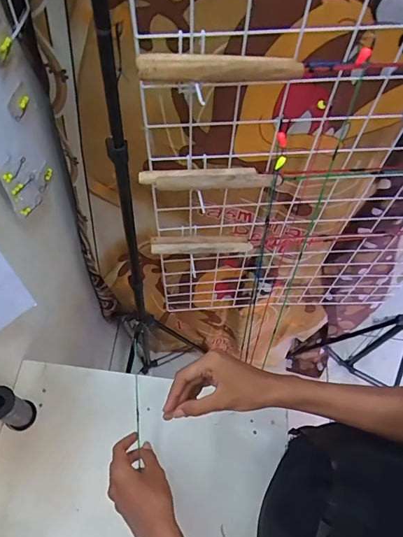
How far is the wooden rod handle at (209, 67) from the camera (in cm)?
42.2
